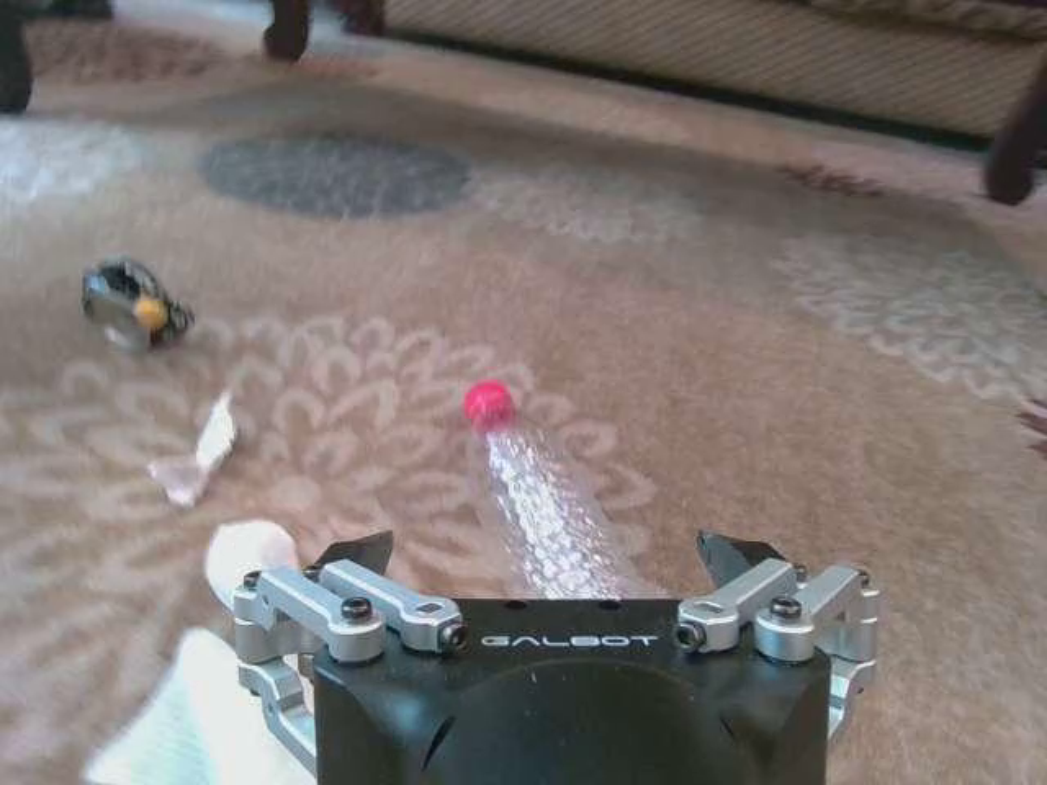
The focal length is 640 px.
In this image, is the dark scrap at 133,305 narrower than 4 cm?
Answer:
No.
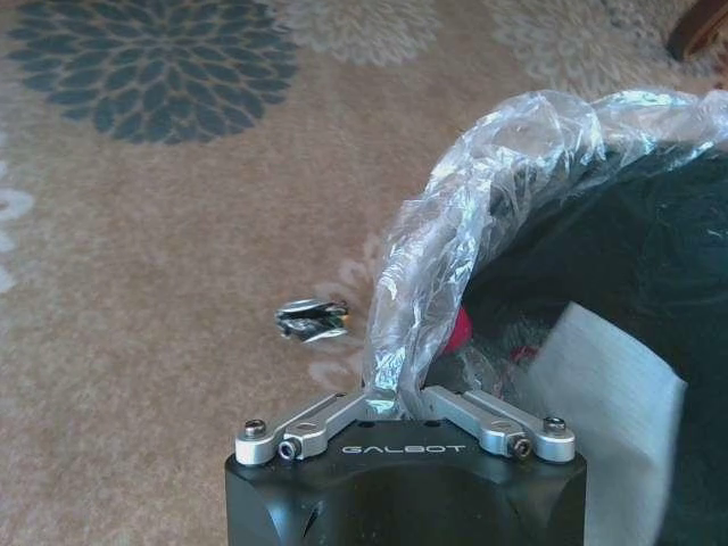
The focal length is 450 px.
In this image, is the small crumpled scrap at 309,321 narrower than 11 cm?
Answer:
Yes.
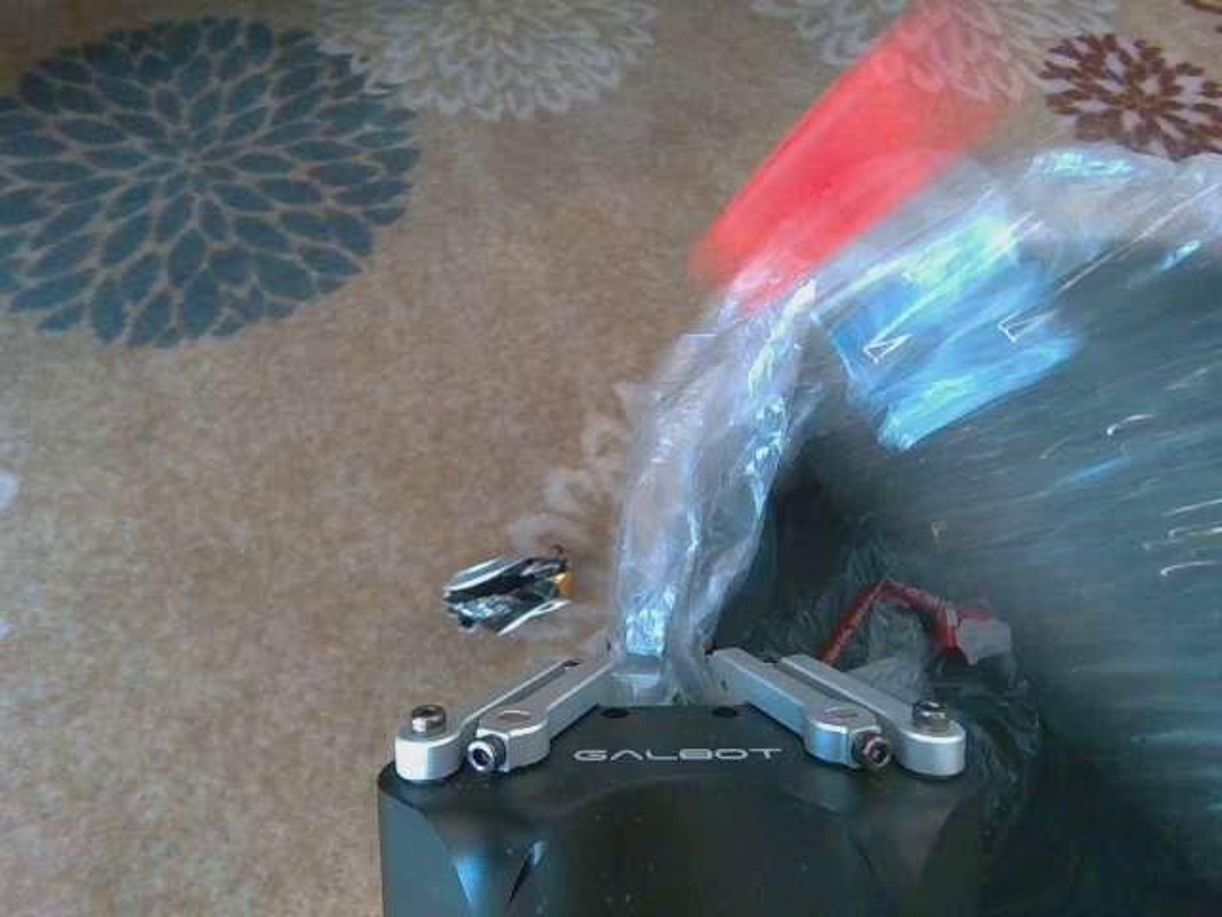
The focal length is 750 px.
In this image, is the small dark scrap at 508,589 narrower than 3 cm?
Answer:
No.
